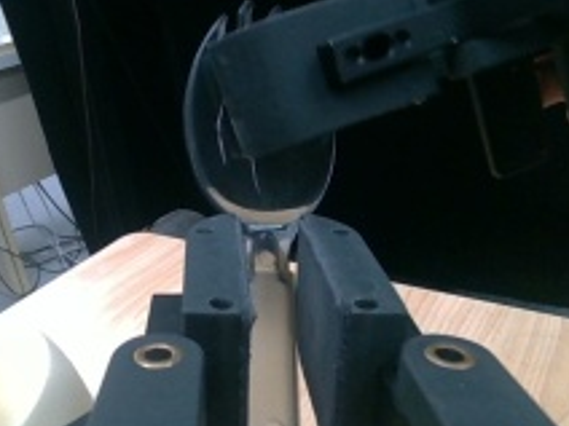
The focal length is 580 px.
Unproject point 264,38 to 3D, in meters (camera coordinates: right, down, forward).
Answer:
(-0.004, -0.034, 0.116)

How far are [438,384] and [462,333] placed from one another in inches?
16.53

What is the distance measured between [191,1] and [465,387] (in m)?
1.265

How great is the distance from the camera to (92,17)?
4.332 feet

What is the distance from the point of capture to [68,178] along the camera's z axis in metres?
1.465

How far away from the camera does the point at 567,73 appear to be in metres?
0.153

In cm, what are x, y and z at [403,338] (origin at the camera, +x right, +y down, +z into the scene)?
(1.5, 1.7, 7.9)

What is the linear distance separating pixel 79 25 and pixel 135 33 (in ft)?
0.434

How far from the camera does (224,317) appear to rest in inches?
3.00

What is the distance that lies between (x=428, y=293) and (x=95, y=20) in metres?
1.110

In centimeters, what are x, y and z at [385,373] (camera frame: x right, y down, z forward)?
(1.3, 2.2, 7.9)

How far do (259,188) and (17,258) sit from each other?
1.704m

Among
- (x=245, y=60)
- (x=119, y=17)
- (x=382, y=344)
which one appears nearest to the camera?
(x=382, y=344)

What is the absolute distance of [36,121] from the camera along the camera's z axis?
1.632 meters

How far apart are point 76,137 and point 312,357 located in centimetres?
146.0

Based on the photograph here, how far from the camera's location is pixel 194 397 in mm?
61

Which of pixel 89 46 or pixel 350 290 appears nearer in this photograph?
pixel 350 290

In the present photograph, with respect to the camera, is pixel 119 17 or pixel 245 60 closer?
pixel 245 60

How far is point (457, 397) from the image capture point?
6.5 cm

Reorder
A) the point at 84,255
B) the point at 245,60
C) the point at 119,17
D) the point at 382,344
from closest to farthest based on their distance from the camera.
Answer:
the point at 382,344 < the point at 245,60 < the point at 119,17 < the point at 84,255

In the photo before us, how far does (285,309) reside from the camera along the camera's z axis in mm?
102

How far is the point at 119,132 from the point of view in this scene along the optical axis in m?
1.430

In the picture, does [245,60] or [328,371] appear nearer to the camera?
[328,371]
